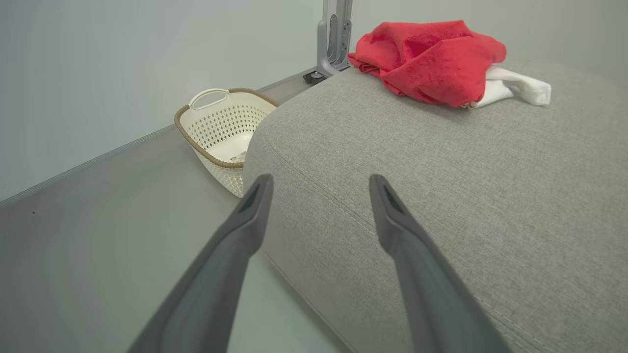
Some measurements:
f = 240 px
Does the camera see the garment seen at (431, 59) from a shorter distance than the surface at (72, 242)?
Yes.
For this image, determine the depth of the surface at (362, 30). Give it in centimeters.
91.7 centimeters.
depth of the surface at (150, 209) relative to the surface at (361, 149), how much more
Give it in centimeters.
by 28.9 centimeters
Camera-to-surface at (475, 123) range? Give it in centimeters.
Maybe 23.5 centimeters.
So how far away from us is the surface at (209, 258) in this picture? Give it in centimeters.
Close to 6.5 centimeters.
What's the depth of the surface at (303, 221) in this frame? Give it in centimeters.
About 23.1 centimeters from the camera.
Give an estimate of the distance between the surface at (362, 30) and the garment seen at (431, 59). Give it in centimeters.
The distance is about 82.2 centimeters.
